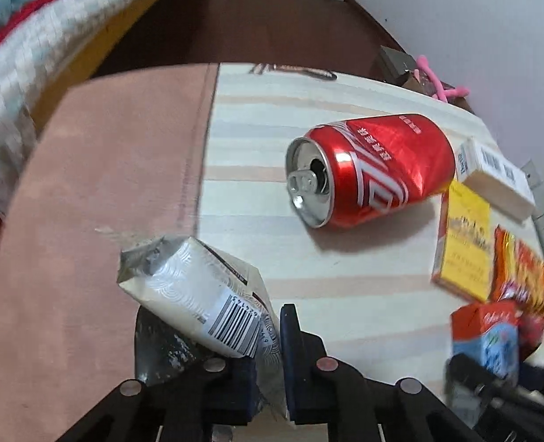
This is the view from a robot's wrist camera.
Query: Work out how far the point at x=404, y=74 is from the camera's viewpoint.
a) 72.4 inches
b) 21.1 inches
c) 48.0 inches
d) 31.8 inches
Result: d
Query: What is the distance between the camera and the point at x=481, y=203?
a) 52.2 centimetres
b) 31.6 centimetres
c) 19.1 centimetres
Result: c
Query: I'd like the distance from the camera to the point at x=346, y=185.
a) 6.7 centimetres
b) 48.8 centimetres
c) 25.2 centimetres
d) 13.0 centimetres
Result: d
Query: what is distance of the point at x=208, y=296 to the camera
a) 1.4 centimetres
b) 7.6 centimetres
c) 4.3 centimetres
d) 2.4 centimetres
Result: b
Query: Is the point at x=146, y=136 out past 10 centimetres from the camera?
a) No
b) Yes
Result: b
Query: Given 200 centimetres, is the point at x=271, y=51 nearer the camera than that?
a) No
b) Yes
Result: b
